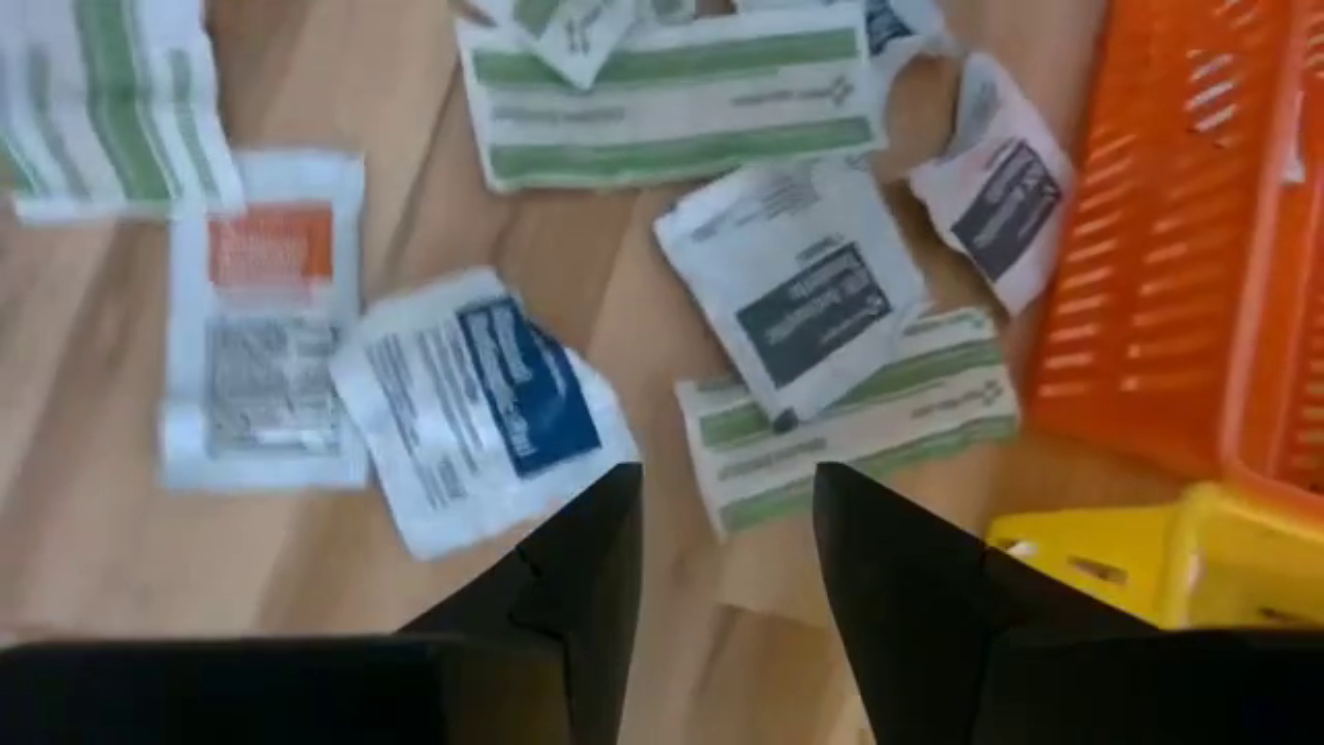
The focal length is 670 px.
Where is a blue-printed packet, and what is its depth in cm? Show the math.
Pixel: (476, 404)
Opposite edges: (370, 453), (577, 355)
Apparent span = √((577 − 370)² + (453 − 355)²) = 229 px
Physical span ≈ 4.4 cm
Distance = focal length × physical span / apparent span = 670 × 4.4 / 229 = 12.9 cm
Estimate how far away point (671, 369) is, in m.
0.146
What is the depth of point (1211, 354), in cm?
12.0
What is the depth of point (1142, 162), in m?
0.152
